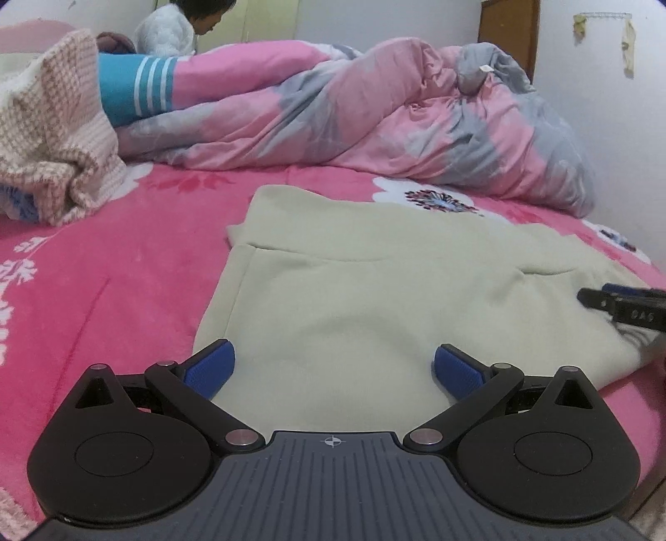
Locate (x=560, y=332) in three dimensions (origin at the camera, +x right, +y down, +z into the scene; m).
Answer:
(0.167, 0.042, 0.185)

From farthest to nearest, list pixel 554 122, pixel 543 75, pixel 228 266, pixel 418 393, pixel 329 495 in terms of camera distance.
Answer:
pixel 543 75 → pixel 554 122 → pixel 228 266 → pixel 418 393 → pixel 329 495

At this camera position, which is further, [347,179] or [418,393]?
[347,179]

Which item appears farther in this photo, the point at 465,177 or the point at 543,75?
the point at 543,75

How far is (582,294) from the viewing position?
0.733ft

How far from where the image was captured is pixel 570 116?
1287 mm

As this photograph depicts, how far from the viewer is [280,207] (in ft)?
0.850

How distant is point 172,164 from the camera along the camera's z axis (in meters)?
0.482

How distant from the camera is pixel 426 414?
117mm

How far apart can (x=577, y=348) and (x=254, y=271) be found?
0.765 feet

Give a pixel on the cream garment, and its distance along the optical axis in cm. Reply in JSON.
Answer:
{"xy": [354, 300], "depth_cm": 17.4}

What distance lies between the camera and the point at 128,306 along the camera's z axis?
163 mm

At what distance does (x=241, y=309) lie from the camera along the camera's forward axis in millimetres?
161

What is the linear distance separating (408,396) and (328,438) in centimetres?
7.4

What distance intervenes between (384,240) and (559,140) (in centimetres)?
72.5

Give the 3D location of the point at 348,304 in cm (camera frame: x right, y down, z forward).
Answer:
(0.8, 1.6, 17.0)

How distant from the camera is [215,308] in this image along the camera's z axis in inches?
6.21

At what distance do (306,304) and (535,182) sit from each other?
2.219 ft

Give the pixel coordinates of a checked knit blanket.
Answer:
(50, 141)

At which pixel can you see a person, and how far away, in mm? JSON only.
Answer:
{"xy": [175, 29], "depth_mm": 673}

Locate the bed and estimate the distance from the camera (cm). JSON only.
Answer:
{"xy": [124, 291], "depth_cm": 17.4}
